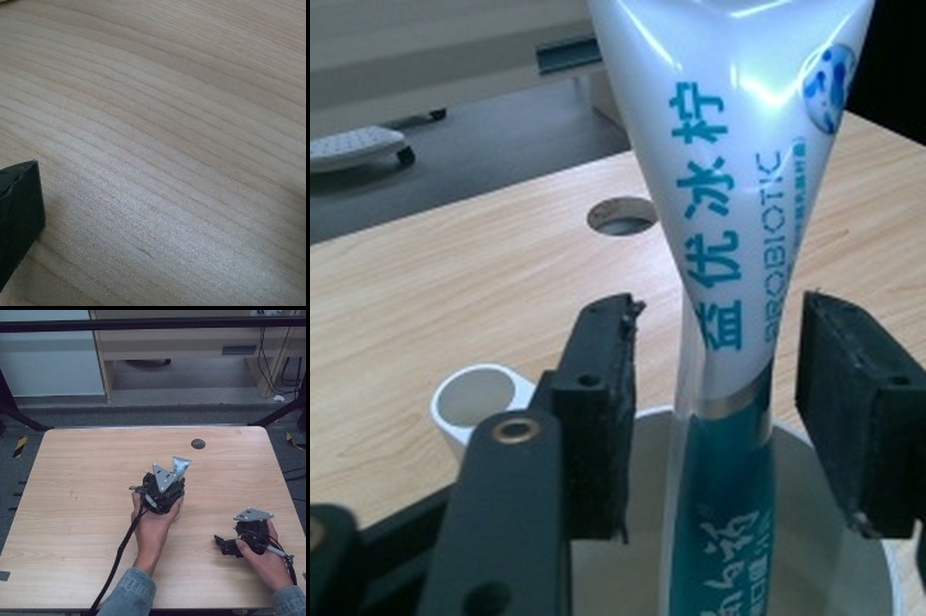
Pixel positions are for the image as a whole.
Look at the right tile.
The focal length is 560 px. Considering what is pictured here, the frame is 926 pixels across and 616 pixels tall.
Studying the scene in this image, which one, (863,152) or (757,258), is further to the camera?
(863,152)

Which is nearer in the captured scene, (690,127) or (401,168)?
(690,127)

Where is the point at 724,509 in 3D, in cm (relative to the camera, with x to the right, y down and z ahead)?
(1.7, 3.2, 8.7)

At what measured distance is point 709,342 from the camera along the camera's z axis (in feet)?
0.270

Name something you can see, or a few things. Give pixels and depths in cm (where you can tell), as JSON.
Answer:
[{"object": "white cup", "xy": [647, 504]}, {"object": "handle", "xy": [475, 396], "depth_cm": 14.7}]

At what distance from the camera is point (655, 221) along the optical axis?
0.375 meters

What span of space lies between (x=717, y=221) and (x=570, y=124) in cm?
195.7

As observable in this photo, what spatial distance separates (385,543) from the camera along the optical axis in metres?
0.063

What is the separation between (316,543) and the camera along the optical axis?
56 millimetres

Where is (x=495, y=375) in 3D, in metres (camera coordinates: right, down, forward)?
(-0.031, 0.018, 0.146)

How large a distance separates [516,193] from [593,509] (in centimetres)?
36.3

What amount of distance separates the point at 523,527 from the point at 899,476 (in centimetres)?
5.0

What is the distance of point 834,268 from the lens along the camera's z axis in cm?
31.8

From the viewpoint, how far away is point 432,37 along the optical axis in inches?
47.42

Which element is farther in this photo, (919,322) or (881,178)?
(881,178)

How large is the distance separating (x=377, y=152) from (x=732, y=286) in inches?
73.01

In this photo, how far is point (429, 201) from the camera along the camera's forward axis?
1.606m

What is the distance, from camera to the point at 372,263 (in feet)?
1.198
